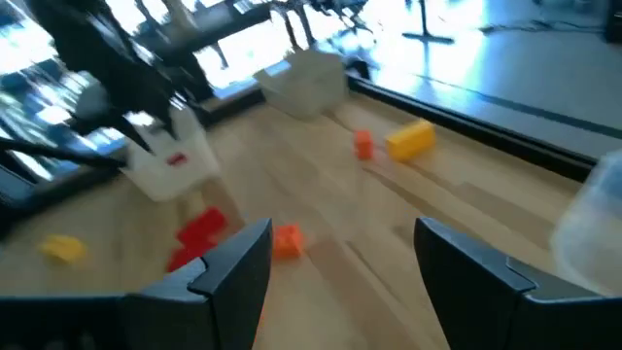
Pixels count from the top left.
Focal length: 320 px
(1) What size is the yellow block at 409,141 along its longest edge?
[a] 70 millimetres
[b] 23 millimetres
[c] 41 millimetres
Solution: a
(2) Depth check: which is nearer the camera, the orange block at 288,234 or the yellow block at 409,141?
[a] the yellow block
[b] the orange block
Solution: b
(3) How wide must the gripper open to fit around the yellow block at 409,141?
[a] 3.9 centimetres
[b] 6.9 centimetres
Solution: a
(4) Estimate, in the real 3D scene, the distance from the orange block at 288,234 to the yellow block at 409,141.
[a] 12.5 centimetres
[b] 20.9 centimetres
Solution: b
